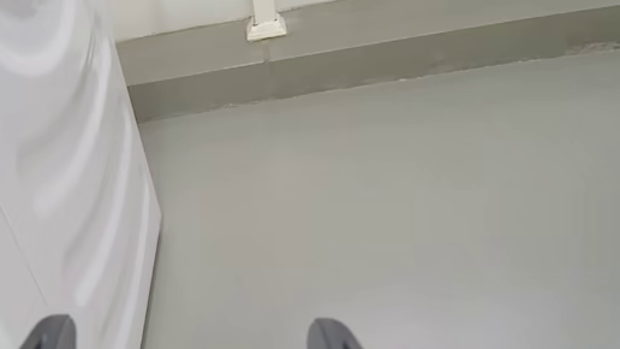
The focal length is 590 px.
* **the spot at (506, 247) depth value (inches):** 22
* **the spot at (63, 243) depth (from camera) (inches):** 13
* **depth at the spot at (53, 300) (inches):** 12
